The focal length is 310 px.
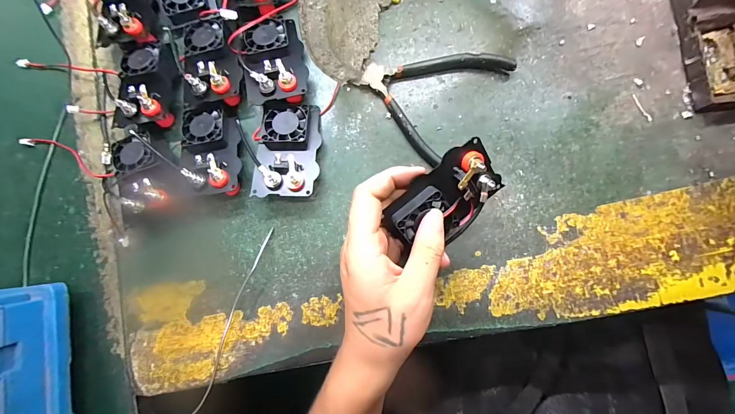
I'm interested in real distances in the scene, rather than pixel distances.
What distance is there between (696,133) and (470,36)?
0.212 m

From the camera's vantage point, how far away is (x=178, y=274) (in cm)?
29.9

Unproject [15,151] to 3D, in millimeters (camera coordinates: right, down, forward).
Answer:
(-358, -56, 320)

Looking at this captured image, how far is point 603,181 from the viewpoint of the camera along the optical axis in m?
0.275

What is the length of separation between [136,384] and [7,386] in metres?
0.085

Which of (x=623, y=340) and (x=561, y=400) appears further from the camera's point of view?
(x=623, y=340)

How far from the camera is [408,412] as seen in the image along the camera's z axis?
0.336 metres

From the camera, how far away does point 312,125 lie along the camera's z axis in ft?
0.974

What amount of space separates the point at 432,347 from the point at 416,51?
31.6 cm

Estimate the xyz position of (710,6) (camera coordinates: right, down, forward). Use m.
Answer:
(0.275, -0.160, 0.252)

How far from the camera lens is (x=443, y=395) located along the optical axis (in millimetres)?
338

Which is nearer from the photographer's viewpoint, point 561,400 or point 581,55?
point 581,55

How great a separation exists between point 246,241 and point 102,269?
0.148m

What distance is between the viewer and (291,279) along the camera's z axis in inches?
11.39

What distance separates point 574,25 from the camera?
28.9cm

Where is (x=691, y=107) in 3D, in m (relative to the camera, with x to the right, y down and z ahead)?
(0.279, -0.086, 0.271)

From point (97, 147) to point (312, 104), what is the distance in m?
0.222

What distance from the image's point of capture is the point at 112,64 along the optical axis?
0.325 metres

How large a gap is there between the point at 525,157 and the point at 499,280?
0.367 feet

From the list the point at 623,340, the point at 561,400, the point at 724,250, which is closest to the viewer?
the point at 724,250

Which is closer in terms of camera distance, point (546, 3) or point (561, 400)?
point (546, 3)

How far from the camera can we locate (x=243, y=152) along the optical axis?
11.47 inches

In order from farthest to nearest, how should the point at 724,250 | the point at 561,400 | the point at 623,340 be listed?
the point at 623,340, the point at 561,400, the point at 724,250
